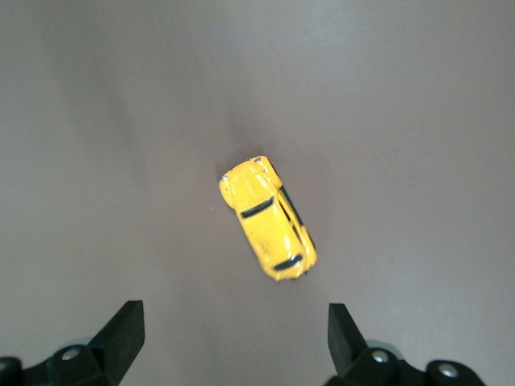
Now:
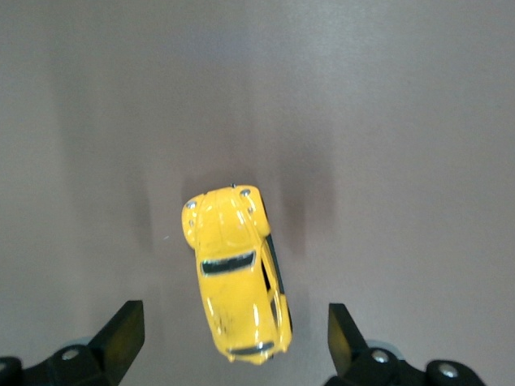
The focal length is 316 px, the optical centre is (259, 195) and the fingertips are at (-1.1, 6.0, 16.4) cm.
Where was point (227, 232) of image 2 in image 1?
[252, 188]
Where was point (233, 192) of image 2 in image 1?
[249, 162]
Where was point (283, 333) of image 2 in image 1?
[309, 250]
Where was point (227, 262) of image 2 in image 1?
[257, 207]
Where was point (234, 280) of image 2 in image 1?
[264, 217]
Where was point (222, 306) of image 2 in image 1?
[260, 236]
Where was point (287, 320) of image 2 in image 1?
[309, 242]
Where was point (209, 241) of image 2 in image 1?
[242, 198]
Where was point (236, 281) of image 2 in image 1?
[265, 217]
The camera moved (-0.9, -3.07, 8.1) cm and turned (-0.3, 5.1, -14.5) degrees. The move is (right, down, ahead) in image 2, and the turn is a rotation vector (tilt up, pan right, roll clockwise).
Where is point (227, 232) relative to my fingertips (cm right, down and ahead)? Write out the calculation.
Match in image 1: (252, 188)
Lens distortion: small
With the camera's turn undone = (252, 188) rotated by (0.3, -5.1, 14.5) degrees = (226, 181)
Disparity in y = 181 - 232 = -51 px
Pixels from centre = 181 - 195 = -14 px
Depth = (focal length * move down - pixels from centre * move ahead) / disparity = (316 * (-3.07) - (-14) * 8.1) / (-51) = (-970.12 - (-113.4)) / (-51) = -856.72 / (-51) = 16.8 cm
Right of the camera = (x - centre x) * depth / focal length = (227 - 259) * 16.8 / 316 = -1.7 cm
Down from the camera = (y - centre y) * depth / focal length = (232 - 195) * 16.8 / 316 = 2.0 cm
Offset = (right, down, depth) - fingertips = (-1.7, 2.0, 16.8) - (-1.1, 6.0, 16.4) = (-0.6, -4.0, 0.4) cm
Between the fingers? no
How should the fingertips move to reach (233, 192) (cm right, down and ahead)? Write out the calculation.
Match in image 1: (249, 162)
Lens distortion: small
With the camera's turn undone = (249, 162) rotated by (0.3, -5.1, 14.5) degrees = (230, 155)
Disparity in y = 155 - 192 = -37 px
Pixels from centre = 155 - 195 = -40 px
Depth = (focal length * move down - pixels from centre * move ahead) / disparity = (316 * (-3.07) - (-40) * 8.1) / (-37) = (-970.12 - (-324)) / (-37) = -646.12 / (-37) = 17.5 cm
Right of the camera = (x - centre x) * depth / focal length = (233 - 259) * 17.5 / 316 = -1.4 cm
Down from the camera = (y - centre y) * depth / focal length = (192 - 195) * 17.5 / 316 = -0.2 cm
Offset = (right, down, depth) - fingertips = (-1.4, -0.2, 17.5) - (-1.1, 6.0, 16.4) = (-0.3, -6.2, 1.1) cm
Between the fingers? no
